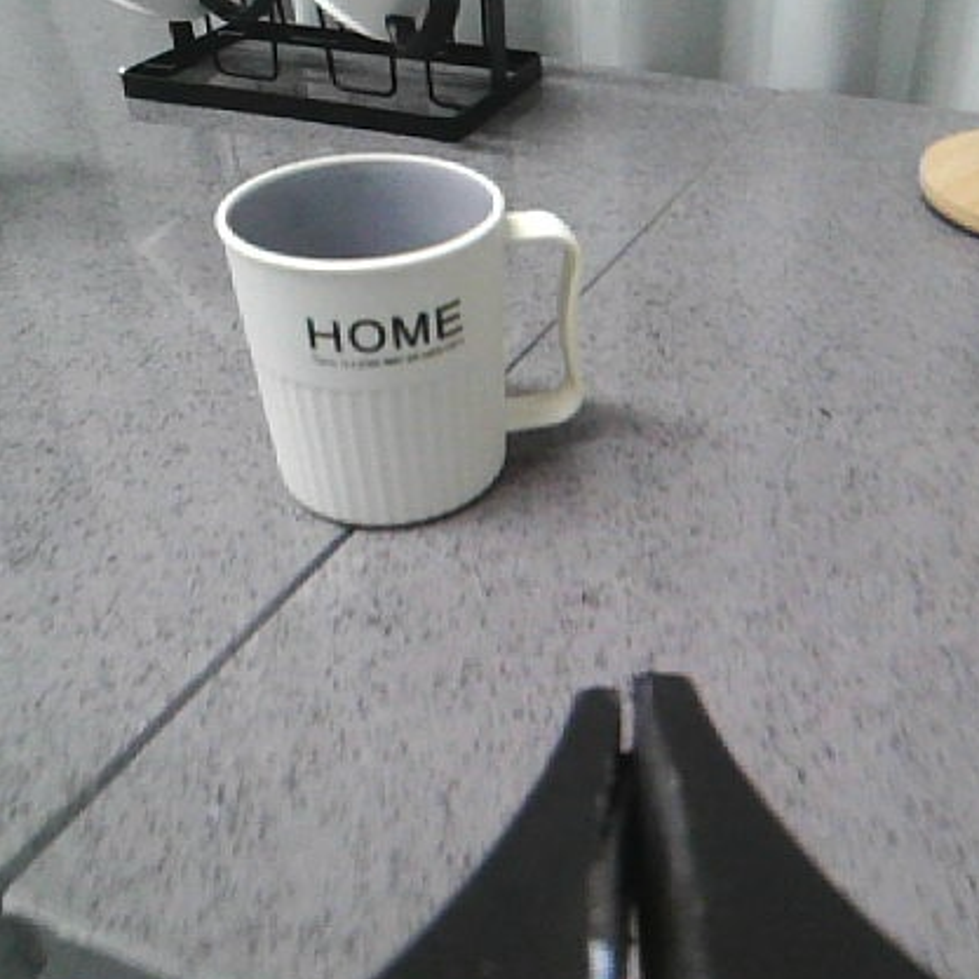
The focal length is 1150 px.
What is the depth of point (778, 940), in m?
0.070
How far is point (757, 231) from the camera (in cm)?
56.0
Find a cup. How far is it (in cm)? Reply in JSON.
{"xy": [334, 294], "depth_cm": 31.7}
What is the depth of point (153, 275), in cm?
51.8
